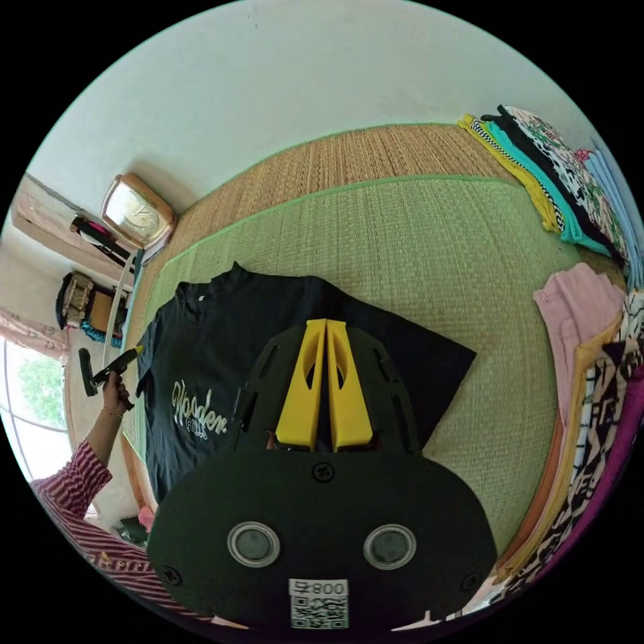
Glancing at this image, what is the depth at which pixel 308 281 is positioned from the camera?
292 mm

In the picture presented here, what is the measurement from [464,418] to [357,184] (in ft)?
1.471

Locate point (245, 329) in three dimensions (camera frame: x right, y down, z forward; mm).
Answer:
(-144, 1, 323)

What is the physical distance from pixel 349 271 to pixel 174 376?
19.48 inches

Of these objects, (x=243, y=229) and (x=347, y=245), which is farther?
(x=243, y=229)

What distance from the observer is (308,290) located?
0.286m

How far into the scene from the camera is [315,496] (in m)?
0.039

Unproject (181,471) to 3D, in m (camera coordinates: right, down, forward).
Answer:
(-0.371, 0.368, 0.311)

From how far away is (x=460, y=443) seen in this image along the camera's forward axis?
178 millimetres

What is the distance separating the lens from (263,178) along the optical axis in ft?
1.462

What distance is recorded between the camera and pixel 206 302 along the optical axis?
0.388 metres

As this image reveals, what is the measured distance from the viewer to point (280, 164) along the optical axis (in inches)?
17.09

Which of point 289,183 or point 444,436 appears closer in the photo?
point 444,436

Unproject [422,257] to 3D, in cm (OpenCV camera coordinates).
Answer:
(14.8, -10.7, 24.8)

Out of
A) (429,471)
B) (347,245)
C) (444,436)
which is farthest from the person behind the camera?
(347,245)

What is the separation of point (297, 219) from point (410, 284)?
0.263 m

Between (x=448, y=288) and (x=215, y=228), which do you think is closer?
(x=448, y=288)

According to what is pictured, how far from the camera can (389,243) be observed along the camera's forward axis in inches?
10.65

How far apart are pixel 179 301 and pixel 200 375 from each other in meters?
0.255

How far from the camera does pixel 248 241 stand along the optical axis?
1.283 feet

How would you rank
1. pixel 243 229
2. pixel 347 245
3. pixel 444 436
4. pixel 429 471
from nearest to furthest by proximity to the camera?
pixel 429 471, pixel 444 436, pixel 347 245, pixel 243 229

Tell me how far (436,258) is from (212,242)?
55.6 cm

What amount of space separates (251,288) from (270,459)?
33.6cm
